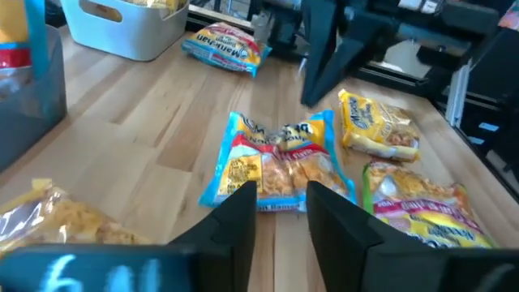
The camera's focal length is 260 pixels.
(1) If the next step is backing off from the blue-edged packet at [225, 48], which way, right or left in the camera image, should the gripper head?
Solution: right
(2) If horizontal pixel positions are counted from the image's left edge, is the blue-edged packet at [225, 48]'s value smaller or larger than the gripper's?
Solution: smaller
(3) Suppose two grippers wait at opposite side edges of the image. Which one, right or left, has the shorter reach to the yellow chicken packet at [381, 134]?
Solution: right
